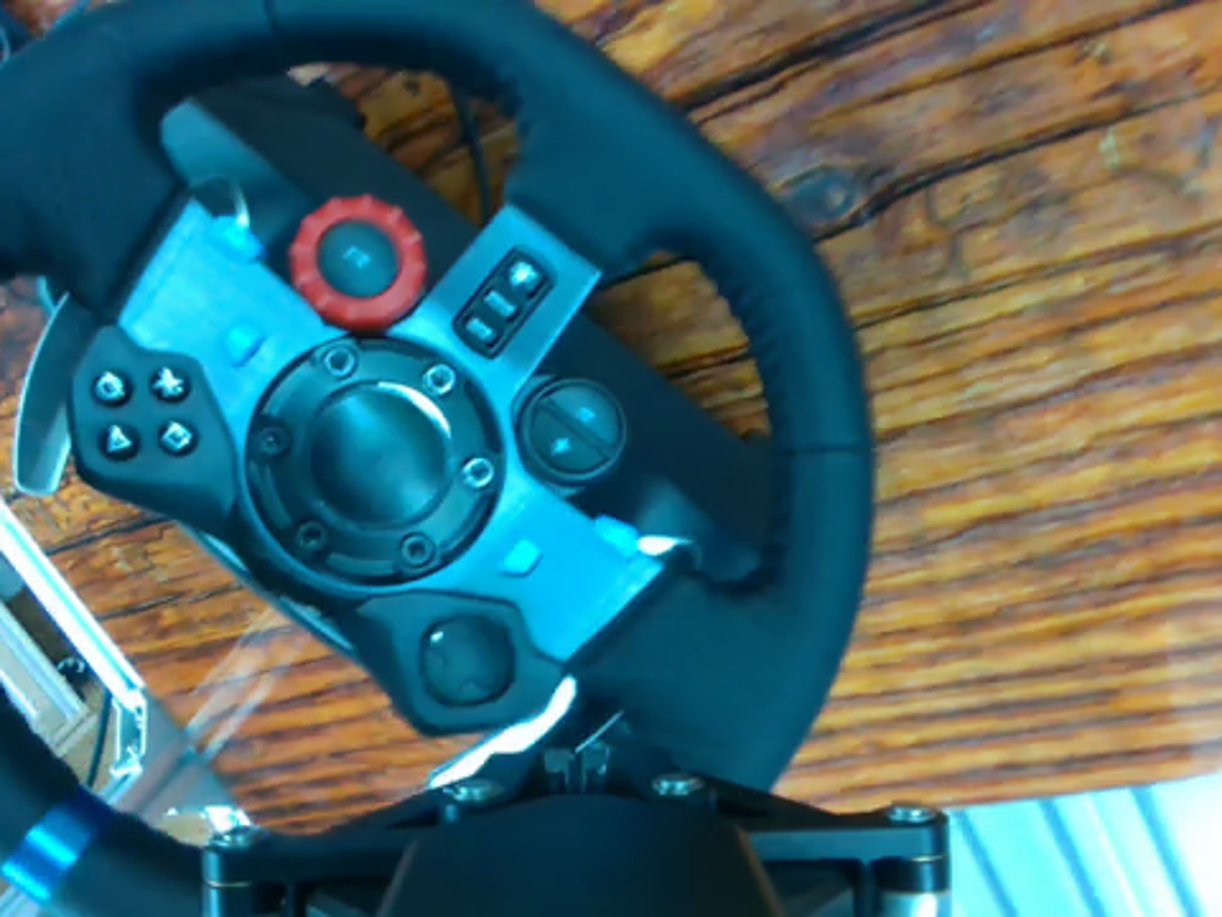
> After turning the image a quarter turn counterclockwise, would the steering wheel sit above or below the red knob? Return JSON.
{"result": "below"}
> If the image were rotated 180 degrees, which side would the red knob be on, left or right? Return JSON.
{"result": "right"}
> If you kept only the pixel columns with index below width / 2, would the steering wheel still be visible? Return JSON.
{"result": "yes"}
